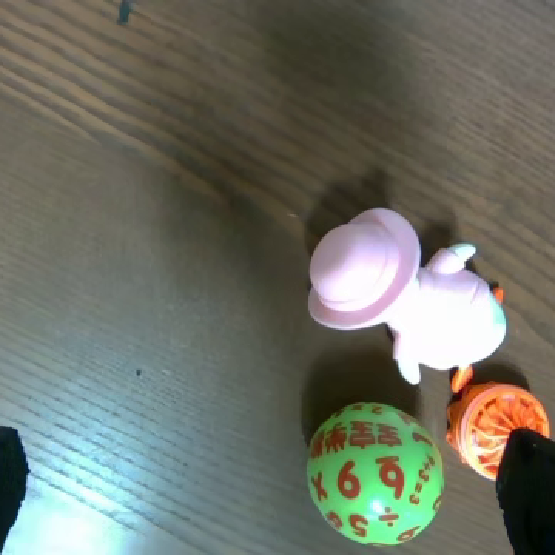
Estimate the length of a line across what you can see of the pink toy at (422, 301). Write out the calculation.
Real size ≈ 10.4 cm
Edges: (326, 238), (494, 349)
Size in pixels = √((494 − 326)² + (349 − 238)²) = 201 px
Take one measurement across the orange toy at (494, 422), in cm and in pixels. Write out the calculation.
Real size ≈ 5.1 cm
Edges: (458, 452), (530, 393)
Size in pixels = √((530 − 458)² + (452 − 393)²) = 93 px
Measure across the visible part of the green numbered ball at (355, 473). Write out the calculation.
Real size ≈ 6.2 cm
Edges: (307, 473), (441, 473)
Size in pixels = 441 − 307 = 134 px
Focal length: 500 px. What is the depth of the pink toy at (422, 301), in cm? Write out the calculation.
Distance from the camera = focal length × real size ÷ size in pixels = 500 × 10.4 ÷ 201 = 25.9 cm
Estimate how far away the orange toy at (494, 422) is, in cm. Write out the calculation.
Distance from the camera = focal length × real size ÷ size in pixels = 500 × 5.1 ÷ 93 = 27.4 cm
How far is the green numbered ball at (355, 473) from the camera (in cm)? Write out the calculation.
Distance from the camera = focal length × real size ÷ size in pixels = 500 × 6.2 ÷ 134 = 23.1 cm
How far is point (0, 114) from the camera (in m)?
0.26
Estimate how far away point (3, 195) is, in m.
0.26
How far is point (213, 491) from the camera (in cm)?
27.1
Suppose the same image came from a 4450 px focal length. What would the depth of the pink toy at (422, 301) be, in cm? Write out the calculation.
Distance from the camera = focal length × real size ÷ size in pixels = 4450 × 10.4 ÷ 201 = 230.2 cm
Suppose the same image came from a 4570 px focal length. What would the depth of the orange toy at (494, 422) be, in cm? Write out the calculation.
Distance from the camera = focal length × real size ÷ size in pixels = 4570 × 5.1 ÷ 93 = 250.6 cm
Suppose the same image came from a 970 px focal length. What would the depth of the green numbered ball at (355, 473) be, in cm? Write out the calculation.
Distance from the camera = focal length × real size ÷ size in pixels = 970 × 6.2 ÷ 134 = 44.9 cm
